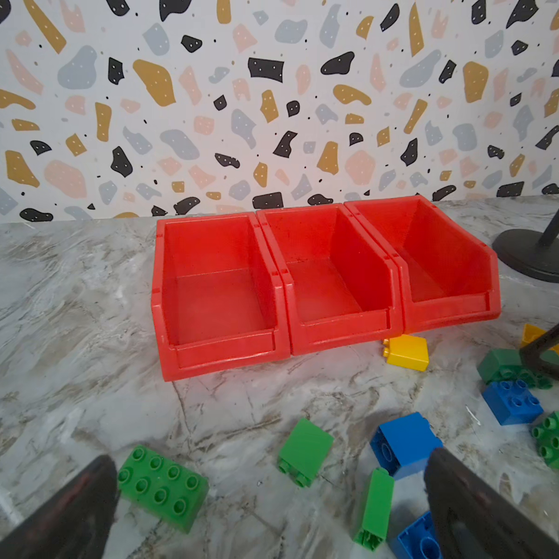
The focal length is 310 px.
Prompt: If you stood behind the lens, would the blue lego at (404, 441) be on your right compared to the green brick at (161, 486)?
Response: Yes.

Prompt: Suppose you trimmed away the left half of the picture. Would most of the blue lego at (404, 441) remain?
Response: Yes.

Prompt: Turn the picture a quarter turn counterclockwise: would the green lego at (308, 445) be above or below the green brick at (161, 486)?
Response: Above.

